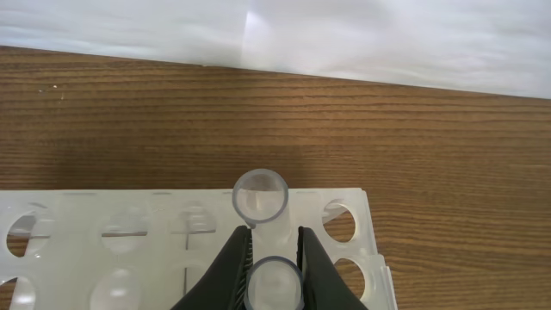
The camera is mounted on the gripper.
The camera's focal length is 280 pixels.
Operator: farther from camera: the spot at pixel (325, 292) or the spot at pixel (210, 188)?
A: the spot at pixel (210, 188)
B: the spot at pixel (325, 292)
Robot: A
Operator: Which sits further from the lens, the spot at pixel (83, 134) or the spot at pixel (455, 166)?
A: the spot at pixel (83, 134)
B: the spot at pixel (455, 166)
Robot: B
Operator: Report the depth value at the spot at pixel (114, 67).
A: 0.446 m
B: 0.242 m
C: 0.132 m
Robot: B
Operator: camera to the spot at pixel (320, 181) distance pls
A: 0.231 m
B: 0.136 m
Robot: A
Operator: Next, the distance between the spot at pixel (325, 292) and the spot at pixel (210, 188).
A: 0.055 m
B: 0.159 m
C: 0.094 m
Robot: B
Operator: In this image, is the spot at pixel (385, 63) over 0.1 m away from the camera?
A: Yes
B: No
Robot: A
